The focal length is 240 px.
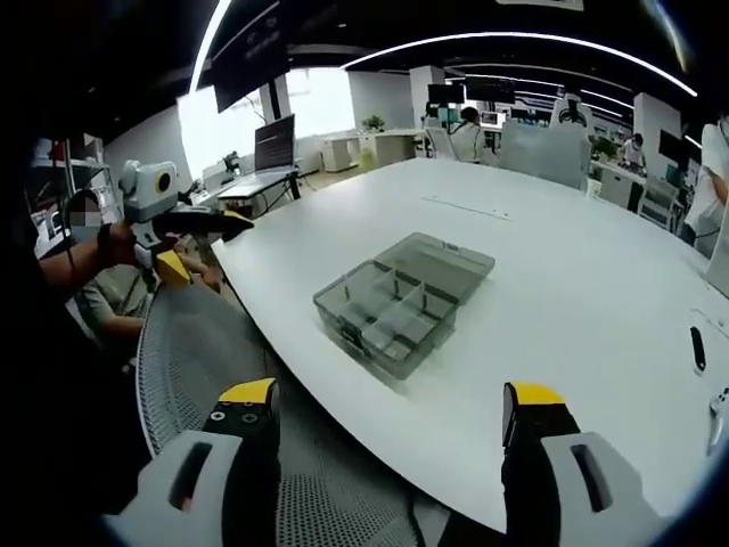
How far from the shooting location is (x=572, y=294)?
31.9 centimetres

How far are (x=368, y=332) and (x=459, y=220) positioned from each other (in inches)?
16.58

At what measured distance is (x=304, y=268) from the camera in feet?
1.56

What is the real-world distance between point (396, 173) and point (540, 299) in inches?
34.89

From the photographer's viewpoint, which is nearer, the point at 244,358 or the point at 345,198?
the point at 244,358

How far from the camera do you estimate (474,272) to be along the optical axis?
1.191 ft

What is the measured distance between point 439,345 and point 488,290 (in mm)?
136

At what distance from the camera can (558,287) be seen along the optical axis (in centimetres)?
33.7

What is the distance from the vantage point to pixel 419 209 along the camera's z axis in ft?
2.14

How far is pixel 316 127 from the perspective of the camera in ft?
13.84

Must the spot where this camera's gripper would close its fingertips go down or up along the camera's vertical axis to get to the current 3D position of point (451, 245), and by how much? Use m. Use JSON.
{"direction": "up", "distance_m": 0.110}

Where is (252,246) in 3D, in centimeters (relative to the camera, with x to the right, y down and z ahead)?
(-36.7, -8.6, 60.1)

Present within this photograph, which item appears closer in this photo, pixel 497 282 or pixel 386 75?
pixel 497 282

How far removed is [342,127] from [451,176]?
4.85 metres

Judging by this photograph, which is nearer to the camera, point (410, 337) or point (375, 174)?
point (410, 337)

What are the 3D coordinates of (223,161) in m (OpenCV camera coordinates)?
(-1.900, -1.386, 2.157)

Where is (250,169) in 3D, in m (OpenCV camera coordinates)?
(-1.705, -1.387, 2.514)

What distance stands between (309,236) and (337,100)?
17.404 ft

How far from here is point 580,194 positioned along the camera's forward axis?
737 mm

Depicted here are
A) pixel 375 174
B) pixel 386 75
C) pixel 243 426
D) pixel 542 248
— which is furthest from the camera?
pixel 386 75

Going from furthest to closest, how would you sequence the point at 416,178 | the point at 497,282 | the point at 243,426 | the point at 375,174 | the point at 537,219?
the point at 375,174 → the point at 416,178 → the point at 537,219 → the point at 497,282 → the point at 243,426

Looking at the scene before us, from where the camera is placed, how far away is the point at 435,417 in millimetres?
216

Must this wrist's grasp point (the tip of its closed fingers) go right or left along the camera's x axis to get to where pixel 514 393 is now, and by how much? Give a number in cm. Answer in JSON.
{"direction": "right", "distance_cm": 4.7}

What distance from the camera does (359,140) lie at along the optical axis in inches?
160.66

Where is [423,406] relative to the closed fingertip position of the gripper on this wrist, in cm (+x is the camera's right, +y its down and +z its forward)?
(3.2, 8.3, 10.2)

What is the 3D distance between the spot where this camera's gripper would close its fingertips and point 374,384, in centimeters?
14.9

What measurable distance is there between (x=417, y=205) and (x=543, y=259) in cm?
38.7
